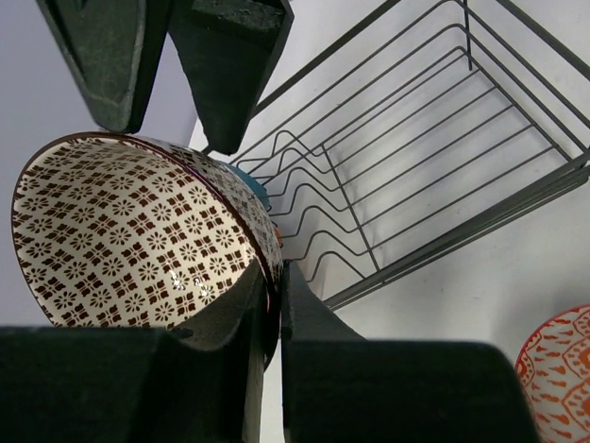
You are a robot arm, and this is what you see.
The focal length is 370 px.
Next: the point at (x=368, y=82) or the point at (x=193, y=127), which is closer to the camera?
The point at (x=368, y=82).
Next: the point at (x=227, y=306) or the point at (x=20, y=34), which is closer to the camera?
The point at (x=227, y=306).
Next: the point at (x=371, y=146) or the point at (x=547, y=151), which is closer to the camera?
The point at (x=547, y=151).
Estimate the distance from the camera to the point at (x=388, y=381). (in centimetres)
About 3.1 centimeters.
